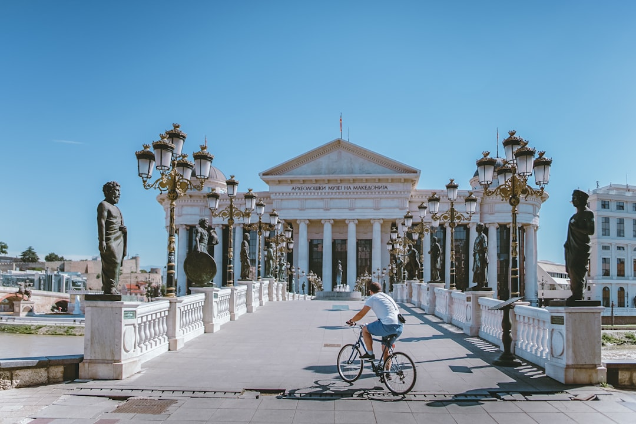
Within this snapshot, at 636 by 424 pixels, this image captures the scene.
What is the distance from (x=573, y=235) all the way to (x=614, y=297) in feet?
229

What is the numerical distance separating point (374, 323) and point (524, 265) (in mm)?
56202

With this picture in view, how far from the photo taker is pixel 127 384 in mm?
8609

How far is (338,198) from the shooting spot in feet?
208

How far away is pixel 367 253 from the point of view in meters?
66.1

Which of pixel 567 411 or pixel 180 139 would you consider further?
pixel 180 139

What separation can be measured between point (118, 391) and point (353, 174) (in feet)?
182

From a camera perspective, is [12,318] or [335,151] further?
[335,151]

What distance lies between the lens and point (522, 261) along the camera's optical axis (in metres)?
63.4

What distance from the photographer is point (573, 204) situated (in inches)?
370

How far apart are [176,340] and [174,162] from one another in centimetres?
442

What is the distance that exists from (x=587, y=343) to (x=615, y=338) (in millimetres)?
27180

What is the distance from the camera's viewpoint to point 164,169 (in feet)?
41.1

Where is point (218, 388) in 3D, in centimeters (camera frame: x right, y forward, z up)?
(-159, 837, -284)

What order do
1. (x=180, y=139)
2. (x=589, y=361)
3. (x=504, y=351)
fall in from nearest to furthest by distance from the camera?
(x=589, y=361), (x=504, y=351), (x=180, y=139)

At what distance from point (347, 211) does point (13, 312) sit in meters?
37.3

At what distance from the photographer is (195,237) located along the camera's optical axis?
660 inches

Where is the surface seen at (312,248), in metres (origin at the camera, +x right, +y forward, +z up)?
(-0.64, 66.50, -4.62)

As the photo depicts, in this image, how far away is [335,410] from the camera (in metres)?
7.18

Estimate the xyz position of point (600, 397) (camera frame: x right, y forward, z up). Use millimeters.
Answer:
(4298, 7926, -2828)

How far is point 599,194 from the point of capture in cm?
6988

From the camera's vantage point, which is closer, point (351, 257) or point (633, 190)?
point (351, 257)

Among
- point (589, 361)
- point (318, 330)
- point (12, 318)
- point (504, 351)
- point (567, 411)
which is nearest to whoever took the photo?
point (567, 411)
